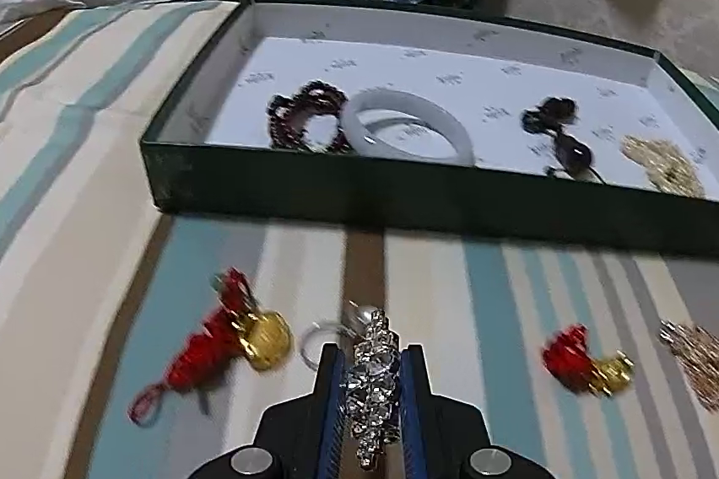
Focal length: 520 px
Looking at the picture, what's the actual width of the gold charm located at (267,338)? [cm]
1.7 cm
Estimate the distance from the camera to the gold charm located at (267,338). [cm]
16.8 cm
